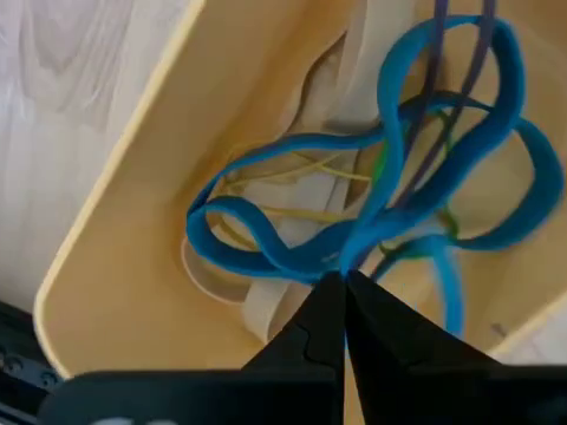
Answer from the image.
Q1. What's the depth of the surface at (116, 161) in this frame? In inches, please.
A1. I'd say 4.1 in.

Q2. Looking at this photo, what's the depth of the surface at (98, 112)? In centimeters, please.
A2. About 18.8 cm.

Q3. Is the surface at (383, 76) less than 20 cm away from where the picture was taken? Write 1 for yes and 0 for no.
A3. 1

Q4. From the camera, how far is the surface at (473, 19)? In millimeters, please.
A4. The surface at (473, 19) sits about 135 mm away.

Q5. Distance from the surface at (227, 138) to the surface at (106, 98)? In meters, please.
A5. Straight line: 0.068 m.

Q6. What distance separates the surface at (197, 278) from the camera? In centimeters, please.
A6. Its depth is about 19.2 cm.

